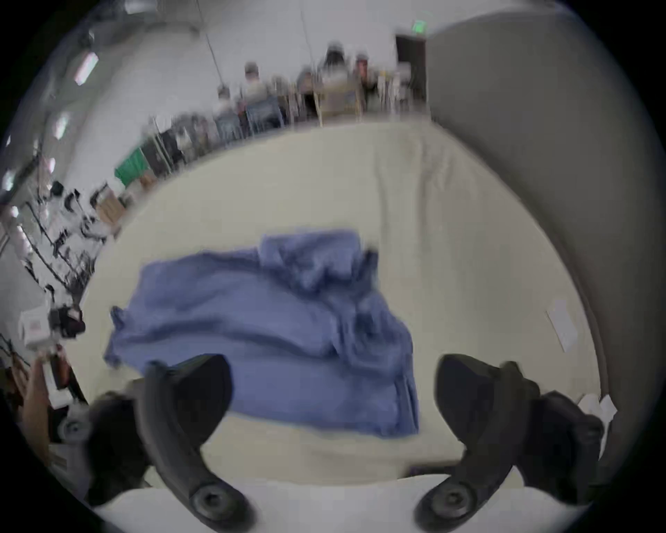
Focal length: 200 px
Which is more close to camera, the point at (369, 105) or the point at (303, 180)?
The point at (303, 180)
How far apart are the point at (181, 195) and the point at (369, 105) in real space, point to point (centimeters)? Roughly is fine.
Around 416cm
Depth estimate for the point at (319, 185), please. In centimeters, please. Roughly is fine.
Around 45cm
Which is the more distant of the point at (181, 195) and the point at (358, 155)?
The point at (181, 195)
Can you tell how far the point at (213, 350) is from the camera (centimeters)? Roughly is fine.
Around 24cm
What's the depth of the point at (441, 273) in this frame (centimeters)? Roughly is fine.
Around 26cm
